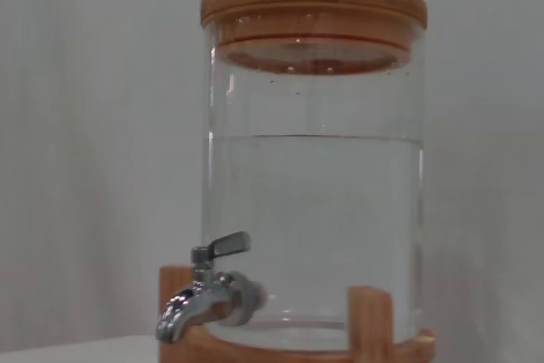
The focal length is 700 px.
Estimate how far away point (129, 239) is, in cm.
100.7
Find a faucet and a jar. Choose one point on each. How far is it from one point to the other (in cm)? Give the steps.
Faucet: pixel (226, 297), depth ≈ 41.9 cm
Jar: pixel (315, 76), depth ≈ 42.6 cm
Offset in the image plane ≈ 14.4 cm
Depth offset = 42.6 − 41.9 = 0.7 cm
Distance = √(offset in the image plane² + depth offset²) = √(14.4² + 0.7²) = 14.4 cm
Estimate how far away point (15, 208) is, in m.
1.33
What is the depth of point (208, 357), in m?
0.46
